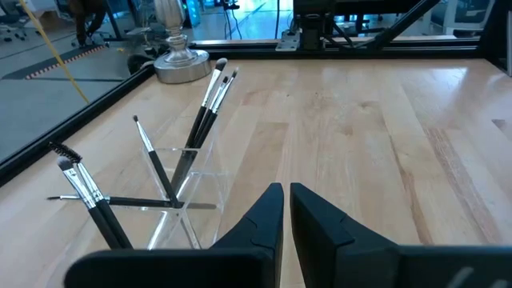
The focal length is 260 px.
lateral gap from the fingertips to the silver ferrule at x=70, y=173	137mm to the left
end effector approach offset of the silver ferrule at x=70, y=173	60mm
